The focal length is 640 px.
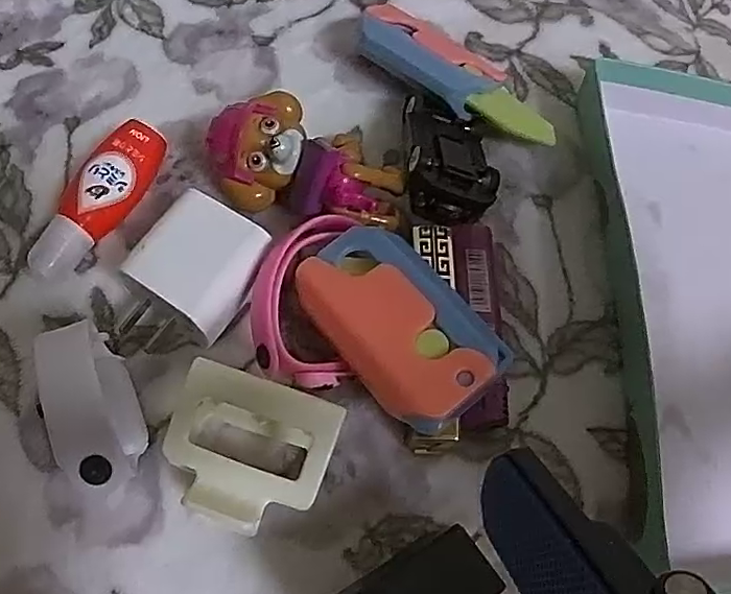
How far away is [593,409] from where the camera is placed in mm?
240

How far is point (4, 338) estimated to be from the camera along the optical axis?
0.722ft

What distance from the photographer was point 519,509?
0.343ft

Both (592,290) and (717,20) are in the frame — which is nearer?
(592,290)

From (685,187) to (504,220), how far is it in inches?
4.16

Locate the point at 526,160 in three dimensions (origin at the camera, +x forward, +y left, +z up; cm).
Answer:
(28.6, -7.6, 6.1)

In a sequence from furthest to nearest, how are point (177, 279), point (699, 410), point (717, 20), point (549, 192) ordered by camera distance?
point (717, 20) → point (549, 192) → point (699, 410) → point (177, 279)

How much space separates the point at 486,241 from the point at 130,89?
17.8 centimetres

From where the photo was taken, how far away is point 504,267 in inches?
10.26

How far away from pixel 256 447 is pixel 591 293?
0.150m

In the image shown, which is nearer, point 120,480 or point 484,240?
point 120,480

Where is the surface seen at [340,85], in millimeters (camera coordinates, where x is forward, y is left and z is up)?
(293, 9, 99)

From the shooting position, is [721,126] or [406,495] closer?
[406,495]

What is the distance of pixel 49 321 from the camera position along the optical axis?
0.743ft

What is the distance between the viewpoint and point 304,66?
29.5 centimetres

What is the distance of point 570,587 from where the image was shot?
87mm

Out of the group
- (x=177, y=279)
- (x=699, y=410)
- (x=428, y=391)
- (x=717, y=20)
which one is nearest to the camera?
(x=428, y=391)

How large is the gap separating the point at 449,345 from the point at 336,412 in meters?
0.041

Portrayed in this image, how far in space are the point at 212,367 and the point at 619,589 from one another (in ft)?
0.486

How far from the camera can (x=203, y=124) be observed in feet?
0.901

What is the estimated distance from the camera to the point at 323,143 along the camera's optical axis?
0.233 meters

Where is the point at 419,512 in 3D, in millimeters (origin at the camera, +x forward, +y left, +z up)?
(216, -21, -74)

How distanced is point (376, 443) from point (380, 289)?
5.6 cm
